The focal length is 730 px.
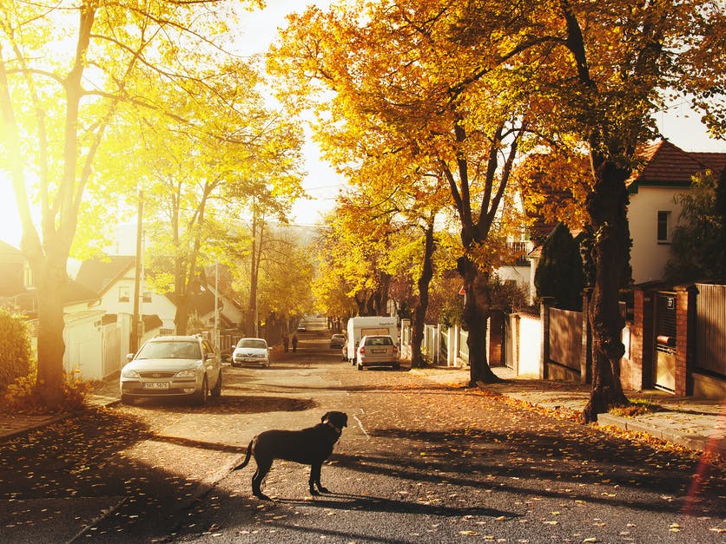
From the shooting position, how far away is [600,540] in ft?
17.9

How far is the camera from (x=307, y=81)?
1837 cm

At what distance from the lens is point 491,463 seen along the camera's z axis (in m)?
8.61

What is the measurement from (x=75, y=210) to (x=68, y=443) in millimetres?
5294

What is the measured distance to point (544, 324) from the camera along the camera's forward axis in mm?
23969

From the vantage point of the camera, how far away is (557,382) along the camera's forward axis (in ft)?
71.9

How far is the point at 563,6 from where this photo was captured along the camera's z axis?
1177cm

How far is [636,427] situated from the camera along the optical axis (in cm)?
1138

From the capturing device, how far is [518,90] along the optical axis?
11708 millimetres

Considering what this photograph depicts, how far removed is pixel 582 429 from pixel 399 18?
8631 mm

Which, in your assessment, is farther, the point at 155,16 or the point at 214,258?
the point at 214,258

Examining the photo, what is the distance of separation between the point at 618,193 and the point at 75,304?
3353 centimetres

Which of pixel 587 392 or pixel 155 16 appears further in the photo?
pixel 587 392

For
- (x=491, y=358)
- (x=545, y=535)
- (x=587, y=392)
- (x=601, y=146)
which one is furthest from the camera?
(x=491, y=358)

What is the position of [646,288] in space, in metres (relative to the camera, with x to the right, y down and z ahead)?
(6.42, 0.38, 17.11)

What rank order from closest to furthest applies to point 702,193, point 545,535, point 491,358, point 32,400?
point 545,535, point 32,400, point 702,193, point 491,358

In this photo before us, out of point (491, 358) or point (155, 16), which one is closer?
point (155, 16)

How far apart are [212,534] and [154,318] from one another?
4528 centimetres

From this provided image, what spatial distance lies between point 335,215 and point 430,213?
13.1 feet

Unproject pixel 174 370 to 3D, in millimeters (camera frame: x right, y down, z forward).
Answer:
(-4162, 2173, 15918)

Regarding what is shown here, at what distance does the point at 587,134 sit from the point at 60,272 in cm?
1011

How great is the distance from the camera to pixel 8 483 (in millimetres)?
7776

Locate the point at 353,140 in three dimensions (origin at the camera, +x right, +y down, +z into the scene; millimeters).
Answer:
(-270, -3400, 18966)
